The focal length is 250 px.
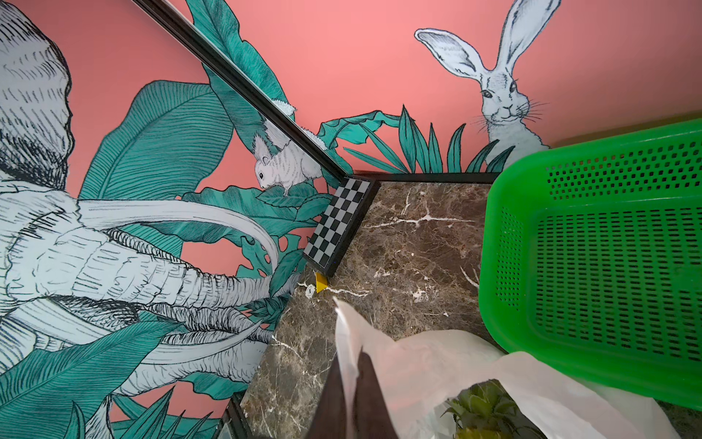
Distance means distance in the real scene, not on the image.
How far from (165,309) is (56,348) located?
176 millimetres

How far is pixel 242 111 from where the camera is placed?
0.655 meters

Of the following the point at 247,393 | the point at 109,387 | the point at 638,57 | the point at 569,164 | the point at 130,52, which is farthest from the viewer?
the point at 247,393

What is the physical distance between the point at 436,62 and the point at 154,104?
0.580m

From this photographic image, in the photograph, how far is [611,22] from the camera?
0.253 m

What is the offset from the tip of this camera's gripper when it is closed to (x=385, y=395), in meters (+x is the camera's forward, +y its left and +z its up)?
(0.183, -0.042, -0.129)

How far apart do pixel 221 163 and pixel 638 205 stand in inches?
31.07

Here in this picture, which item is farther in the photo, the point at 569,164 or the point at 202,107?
the point at 202,107

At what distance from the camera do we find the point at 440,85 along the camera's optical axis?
40.2cm

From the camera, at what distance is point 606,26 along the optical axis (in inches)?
10.13

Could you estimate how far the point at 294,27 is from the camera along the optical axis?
0.436m

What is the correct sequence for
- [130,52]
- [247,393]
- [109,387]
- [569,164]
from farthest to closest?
[247,393] → [109,387] → [130,52] → [569,164]

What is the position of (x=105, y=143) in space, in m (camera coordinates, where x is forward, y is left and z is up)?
(0.491, 0.485, 0.152)

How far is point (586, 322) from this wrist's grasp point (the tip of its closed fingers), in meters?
0.388

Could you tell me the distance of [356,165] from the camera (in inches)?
30.73

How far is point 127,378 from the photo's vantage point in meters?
0.562

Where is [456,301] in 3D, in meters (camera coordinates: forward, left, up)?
(0.438, -0.194, -0.126)

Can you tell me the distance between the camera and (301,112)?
658mm

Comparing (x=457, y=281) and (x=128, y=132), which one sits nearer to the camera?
(x=457, y=281)

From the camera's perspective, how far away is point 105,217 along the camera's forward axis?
0.502 m

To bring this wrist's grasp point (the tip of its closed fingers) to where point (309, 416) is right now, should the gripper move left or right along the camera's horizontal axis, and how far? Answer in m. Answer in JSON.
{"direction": "left", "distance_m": 0.084}

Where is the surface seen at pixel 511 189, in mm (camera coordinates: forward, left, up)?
(376, -250, 51)

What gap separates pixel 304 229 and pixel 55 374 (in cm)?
60.6

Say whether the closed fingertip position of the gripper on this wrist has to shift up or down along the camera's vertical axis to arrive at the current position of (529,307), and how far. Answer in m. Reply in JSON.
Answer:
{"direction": "down", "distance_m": 0.062}

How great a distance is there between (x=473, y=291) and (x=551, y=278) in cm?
11.0

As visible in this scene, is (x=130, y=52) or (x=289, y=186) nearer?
(x=130, y=52)

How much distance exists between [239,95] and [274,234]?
0.365 meters
